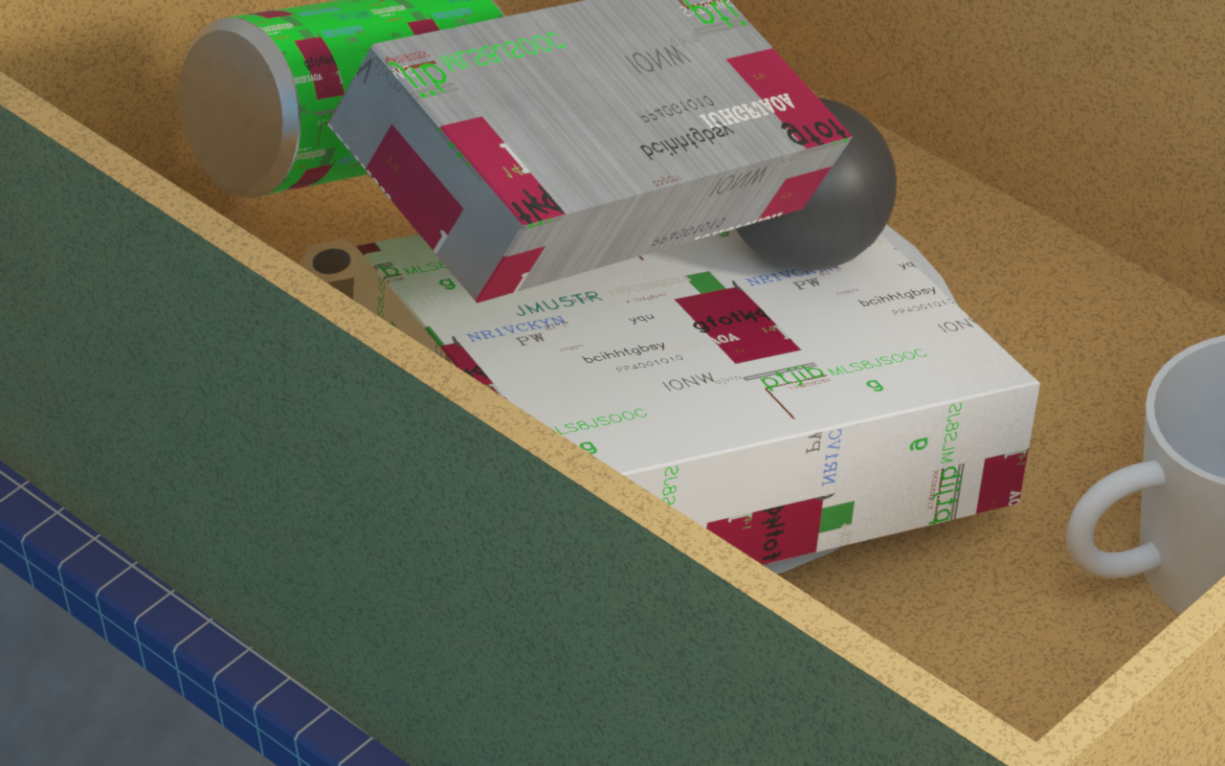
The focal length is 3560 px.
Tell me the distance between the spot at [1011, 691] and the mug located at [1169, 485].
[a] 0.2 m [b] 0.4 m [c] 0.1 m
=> [c]
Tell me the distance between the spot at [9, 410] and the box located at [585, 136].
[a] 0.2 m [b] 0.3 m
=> [b]
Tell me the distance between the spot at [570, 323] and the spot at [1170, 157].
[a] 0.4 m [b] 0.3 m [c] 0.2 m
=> [b]
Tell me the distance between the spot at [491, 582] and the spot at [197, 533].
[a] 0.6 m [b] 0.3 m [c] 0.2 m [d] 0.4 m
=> [c]
